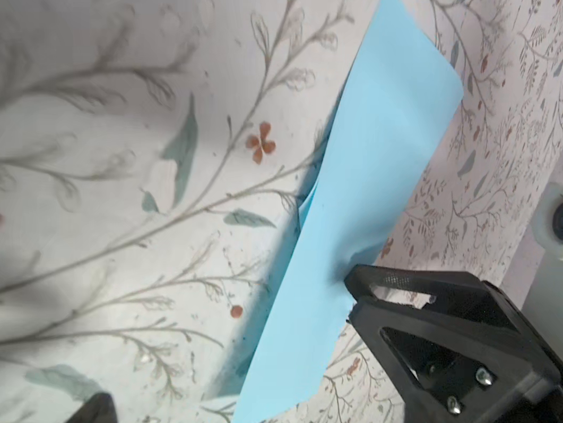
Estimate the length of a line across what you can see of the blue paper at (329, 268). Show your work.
Actual span ~ 21.5 cm
Edge pixels: (269, 417), (425, 36)
Span in pixels = sqrt((425 - 269)**2 + (417 - 36)**2) = 412 px
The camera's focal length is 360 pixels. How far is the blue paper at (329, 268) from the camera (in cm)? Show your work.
Distance from the camera = focal length * actual span / span in pixels = 360 * 21.5 / 412 = 18.8 cm
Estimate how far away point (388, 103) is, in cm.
18.1
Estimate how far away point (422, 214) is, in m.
0.267
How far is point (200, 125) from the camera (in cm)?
11.2
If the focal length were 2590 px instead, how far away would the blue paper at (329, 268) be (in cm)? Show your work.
Distance from the camera = focal length * actual span / span in pixels = 2590 * 21.5 / 412 = 135.2 cm
